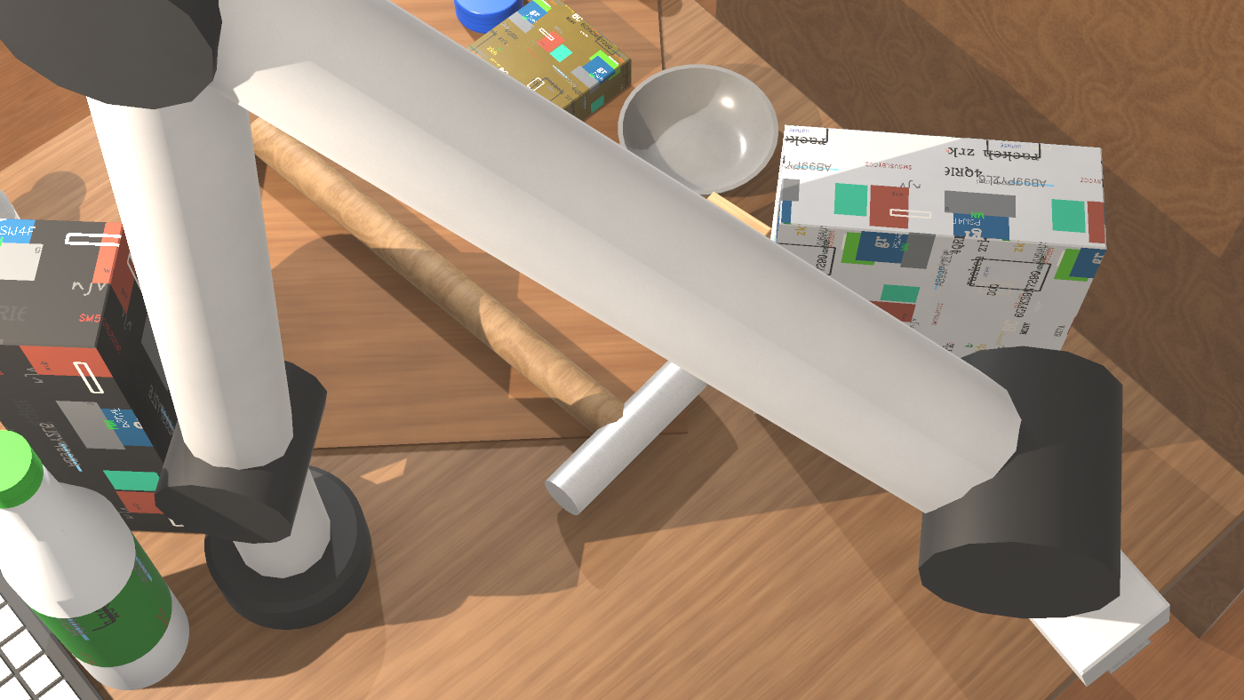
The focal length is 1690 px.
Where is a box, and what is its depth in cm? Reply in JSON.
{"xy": [83, 363], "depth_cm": 78.5}
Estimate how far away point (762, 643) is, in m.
0.932
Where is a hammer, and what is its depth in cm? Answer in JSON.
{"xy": [495, 328], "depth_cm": 99.9}
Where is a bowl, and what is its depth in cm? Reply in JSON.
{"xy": [700, 126], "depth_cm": 109.3}
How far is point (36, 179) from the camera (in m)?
1.085
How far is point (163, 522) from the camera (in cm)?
95.1
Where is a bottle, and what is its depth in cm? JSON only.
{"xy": [85, 574], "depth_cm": 79.8}
